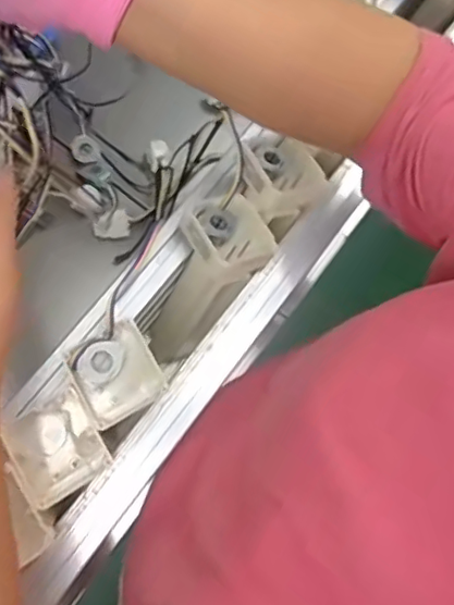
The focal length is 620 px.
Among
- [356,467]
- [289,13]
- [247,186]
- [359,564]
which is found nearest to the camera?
[359,564]

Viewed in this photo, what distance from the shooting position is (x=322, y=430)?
298 millimetres

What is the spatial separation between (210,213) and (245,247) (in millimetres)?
34

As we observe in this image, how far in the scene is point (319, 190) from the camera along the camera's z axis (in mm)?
450

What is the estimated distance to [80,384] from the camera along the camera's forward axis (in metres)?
0.386

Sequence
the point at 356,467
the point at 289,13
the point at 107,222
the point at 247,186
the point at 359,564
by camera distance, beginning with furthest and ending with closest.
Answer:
1. the point at 107,222
2. the point at 247,186
3. the point at 289,13
4. the point at 356,467
5. the point at 359,564

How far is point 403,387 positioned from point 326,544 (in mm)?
69

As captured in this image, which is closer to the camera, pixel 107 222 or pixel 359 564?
pixel 359 564

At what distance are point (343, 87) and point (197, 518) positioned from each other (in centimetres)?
24.7

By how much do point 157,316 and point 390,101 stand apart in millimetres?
262

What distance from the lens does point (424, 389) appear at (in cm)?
26.7

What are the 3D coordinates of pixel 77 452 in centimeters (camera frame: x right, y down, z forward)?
(-9.2, 9.0, 38.9)

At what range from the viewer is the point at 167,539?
37.7cm

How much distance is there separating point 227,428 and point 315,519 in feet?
0.488

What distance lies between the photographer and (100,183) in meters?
0.566

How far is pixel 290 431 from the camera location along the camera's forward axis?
32.0 cm

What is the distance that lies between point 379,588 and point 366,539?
0.018 meters

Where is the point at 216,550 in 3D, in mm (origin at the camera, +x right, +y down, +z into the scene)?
(-6, 111, 302)

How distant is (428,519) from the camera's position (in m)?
0.241

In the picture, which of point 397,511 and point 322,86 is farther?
point 322,86

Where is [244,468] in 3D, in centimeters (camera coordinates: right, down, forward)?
(0.8, 8.4, 33.8)

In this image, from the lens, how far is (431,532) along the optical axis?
0.238 meters

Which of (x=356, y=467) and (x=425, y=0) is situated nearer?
(x=356, y=467)
